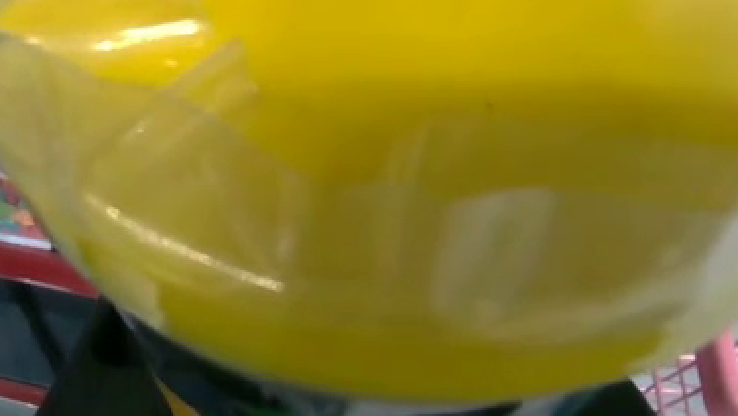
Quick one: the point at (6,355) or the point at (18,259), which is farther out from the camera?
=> point at (6,355)
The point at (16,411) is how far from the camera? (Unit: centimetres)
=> 99.5
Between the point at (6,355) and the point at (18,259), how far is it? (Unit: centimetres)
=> 41.3
